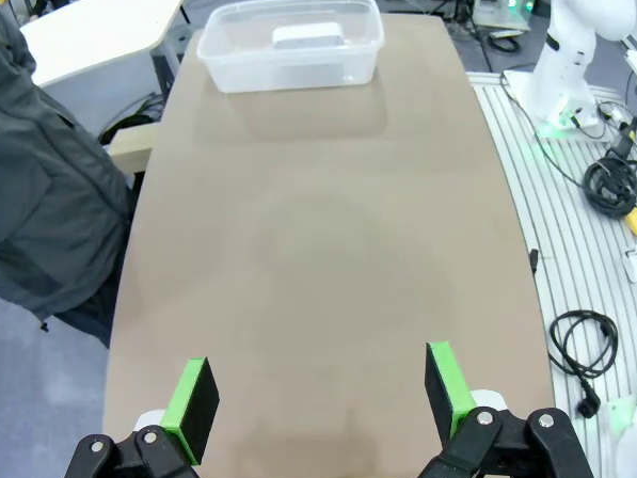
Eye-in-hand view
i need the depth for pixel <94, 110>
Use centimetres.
It's roughly 211.5 centimetres from the lens.

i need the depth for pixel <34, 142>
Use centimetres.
It's roughly 44.4 centimetres from the lens.

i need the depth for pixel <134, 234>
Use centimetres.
It's roughly 56.1 centimetres from the lens.

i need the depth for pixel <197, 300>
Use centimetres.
It's roughly 50.5 centimetres from the lens.

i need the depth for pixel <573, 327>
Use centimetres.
It's roughly 57.2 centimetres from the lens.

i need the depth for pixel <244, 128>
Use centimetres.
It's roughly 64.8 centimetres from the lens.

